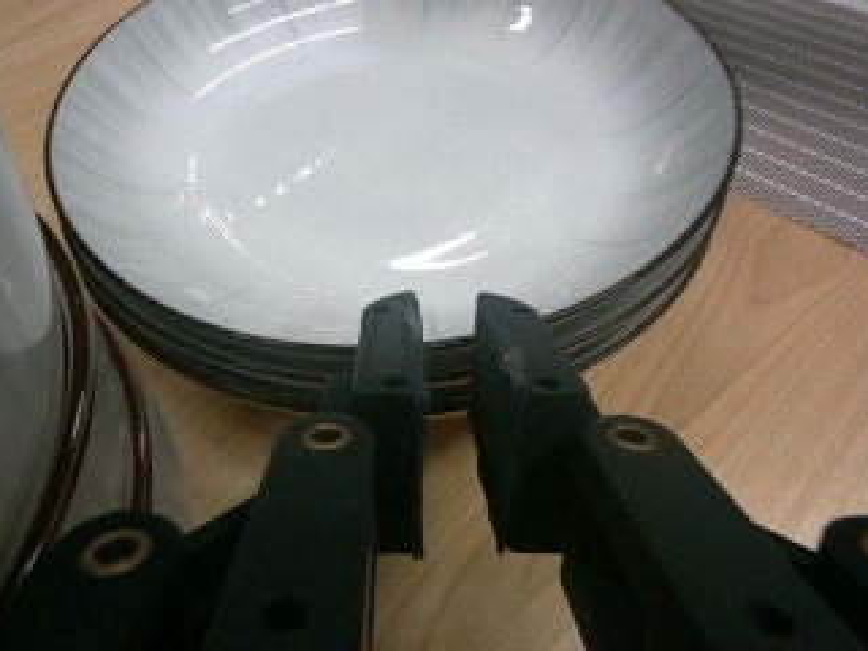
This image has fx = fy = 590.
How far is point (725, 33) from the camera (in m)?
0.258
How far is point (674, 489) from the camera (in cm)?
6.2
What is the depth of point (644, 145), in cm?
17.4
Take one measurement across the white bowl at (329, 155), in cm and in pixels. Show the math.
True size ≈ 16.2 cm
Edges: (52, 172), (728, 172)
Size in the image = 728 − 52 = 676 px
